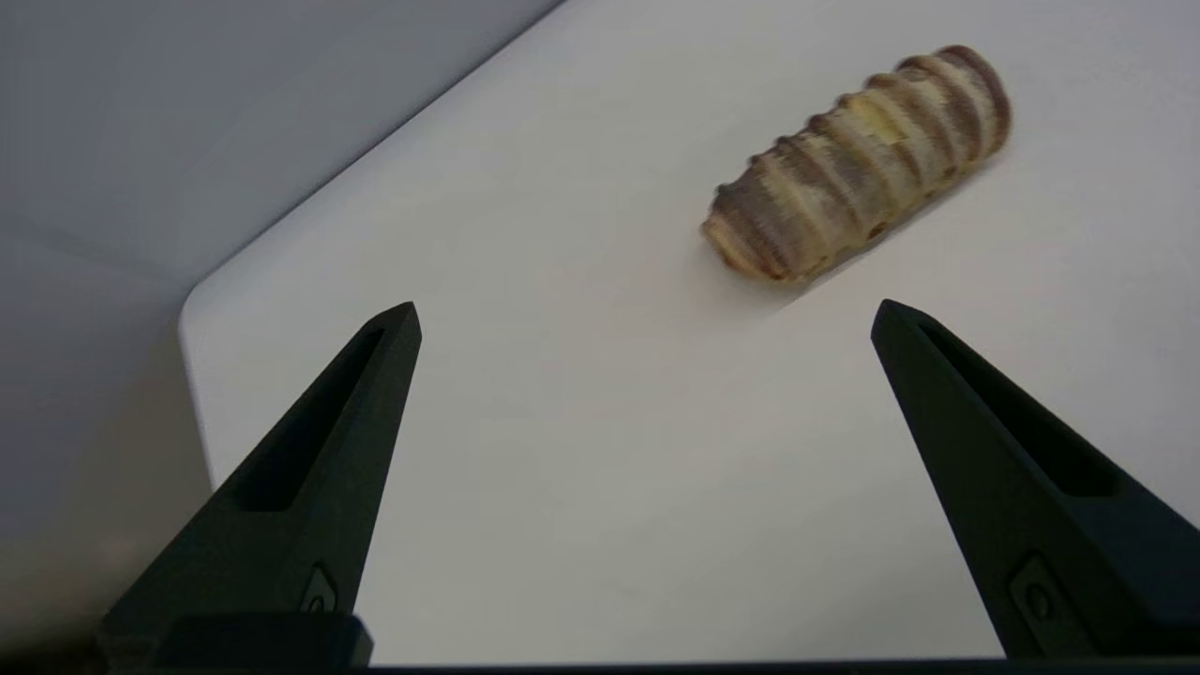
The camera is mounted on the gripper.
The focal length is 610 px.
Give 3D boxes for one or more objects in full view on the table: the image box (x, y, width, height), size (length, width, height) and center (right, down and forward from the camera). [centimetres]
brown striped pastry roll: [701, 46, 311, 237]; [14.7, 6.1, 4.7]; [12.6, -7.8, 30.1] cm

